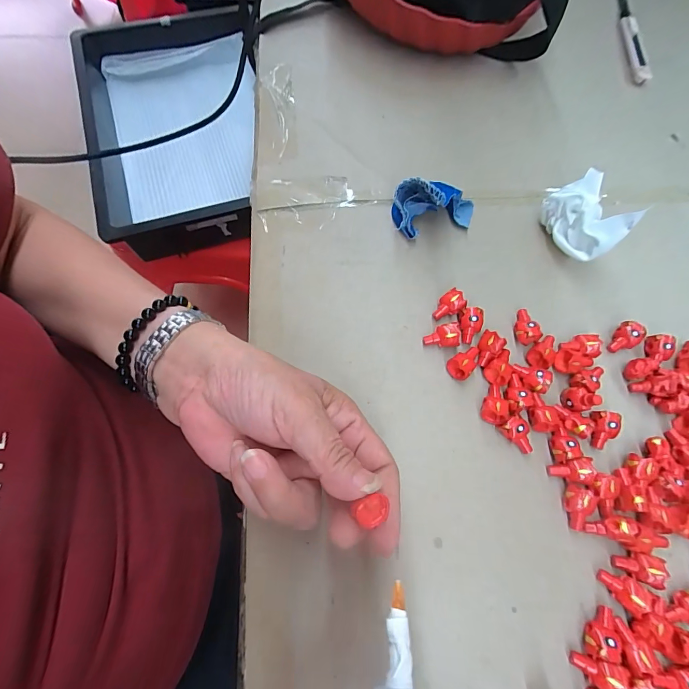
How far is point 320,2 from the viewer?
1.343 feet

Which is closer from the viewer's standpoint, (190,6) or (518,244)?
(518,244)

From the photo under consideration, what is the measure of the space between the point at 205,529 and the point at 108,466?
0.086 meters

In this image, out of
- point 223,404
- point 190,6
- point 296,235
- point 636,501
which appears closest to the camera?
point 223,404

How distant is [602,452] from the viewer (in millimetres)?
251

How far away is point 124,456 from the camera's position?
0.231 m

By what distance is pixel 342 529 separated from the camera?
180 mm

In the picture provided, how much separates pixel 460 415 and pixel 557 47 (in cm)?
37.8

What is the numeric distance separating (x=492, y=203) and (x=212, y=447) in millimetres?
286

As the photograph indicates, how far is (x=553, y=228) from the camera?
0.975 feet

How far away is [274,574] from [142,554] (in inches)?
3.22

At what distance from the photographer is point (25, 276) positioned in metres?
0.260

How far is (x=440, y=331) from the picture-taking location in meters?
0.264

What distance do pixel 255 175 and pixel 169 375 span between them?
20.2 cm

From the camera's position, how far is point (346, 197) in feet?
1.041

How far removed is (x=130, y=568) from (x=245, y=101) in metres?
0.625

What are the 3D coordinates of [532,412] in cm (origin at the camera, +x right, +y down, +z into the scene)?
(12.4, 4.5, 25.2)

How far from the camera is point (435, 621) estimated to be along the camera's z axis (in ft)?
0.706

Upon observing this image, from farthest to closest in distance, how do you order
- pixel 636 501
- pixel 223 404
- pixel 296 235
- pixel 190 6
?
1. pixel 190 6
2. pixel 296 235
3. pixel 636 501
4. pixel 223 404

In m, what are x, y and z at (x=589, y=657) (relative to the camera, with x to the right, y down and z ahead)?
(0.131, 0.167, 0.204)

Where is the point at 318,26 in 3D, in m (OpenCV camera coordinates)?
(-0.028, -0.342, 0.410)

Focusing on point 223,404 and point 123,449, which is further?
point 123,449
